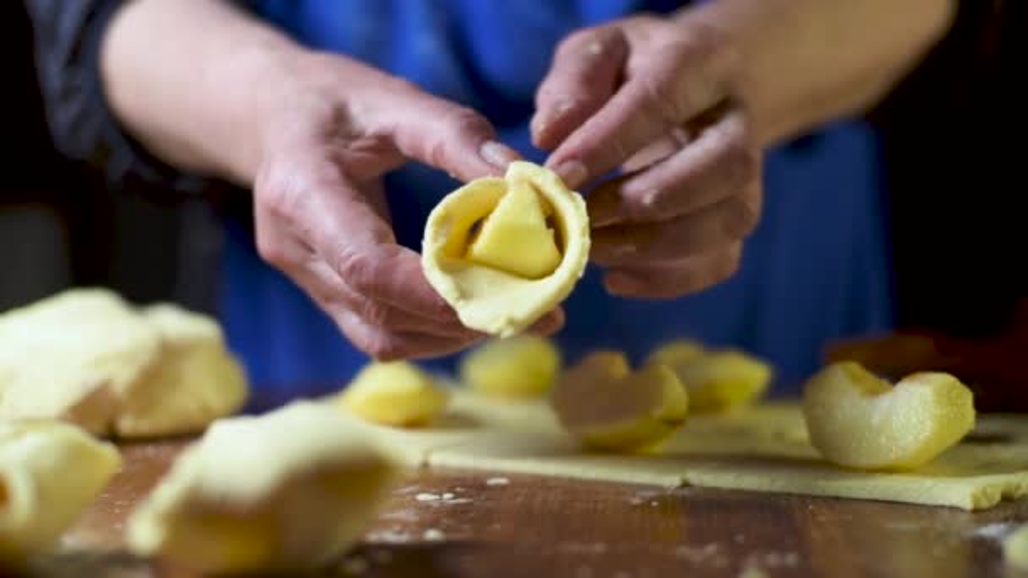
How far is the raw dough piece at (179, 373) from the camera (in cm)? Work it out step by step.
Edge pixels: (125, 398), (247, 398)
Physical span ~ 5.1 cm
Apparent span = 247 - 125 = 122 px
Focal length ~ 2320 px
Depth = focal length * physical span / apparent span = 2320 * 5.1 / 122 = 97.0 cm
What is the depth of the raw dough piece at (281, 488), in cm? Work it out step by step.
Edge pixels: (146, 496), (402, 478)
Physical span ~ 7.5 cm
Apparent span = sqrt((402 - 146)**2 + (496 - 478)**2) = 257 px
Depth = focal length * physical span / apparent span = 2320 * 7.5 / 257 = 67.7 cm
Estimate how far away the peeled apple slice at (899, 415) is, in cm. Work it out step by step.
Edge pixels: (801, 407), (973, 428)
Physical span ~ 6.2 cm
Apparent span = sqrt((973 - 801)**2 + (428 - 407)**2) = 173 px
Depth = focal length * physical span / apparent span = 2320 * 6.2 / 173 = 83.1 cm
